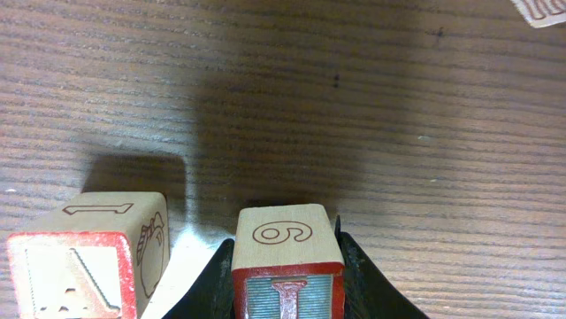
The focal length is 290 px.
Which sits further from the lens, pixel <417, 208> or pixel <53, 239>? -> My answer is pixel <417, 208>.
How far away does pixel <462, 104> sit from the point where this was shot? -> Depth: 4.0 inches.
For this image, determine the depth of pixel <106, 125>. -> It's about 3.7 inches away.
